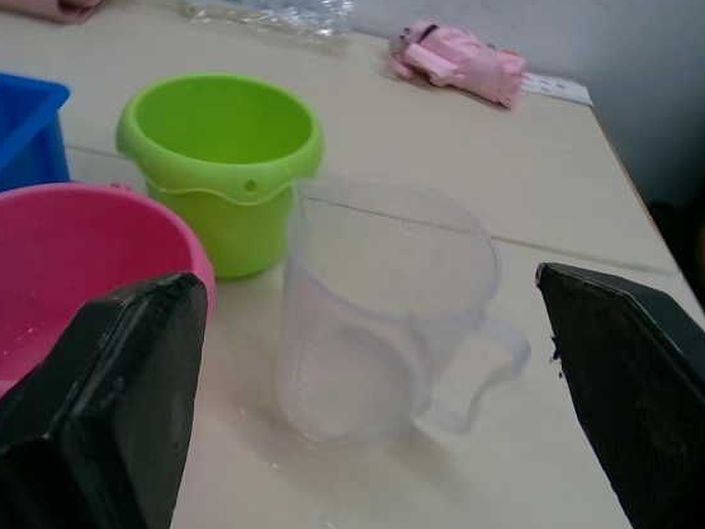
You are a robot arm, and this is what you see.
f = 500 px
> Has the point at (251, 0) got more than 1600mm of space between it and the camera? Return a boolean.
false
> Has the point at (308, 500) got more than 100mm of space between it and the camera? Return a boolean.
true
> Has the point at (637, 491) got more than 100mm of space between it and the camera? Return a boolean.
false
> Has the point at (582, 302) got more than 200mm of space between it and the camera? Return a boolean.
false
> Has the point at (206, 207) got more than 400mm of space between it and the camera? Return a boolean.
false
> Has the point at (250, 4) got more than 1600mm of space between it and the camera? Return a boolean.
false
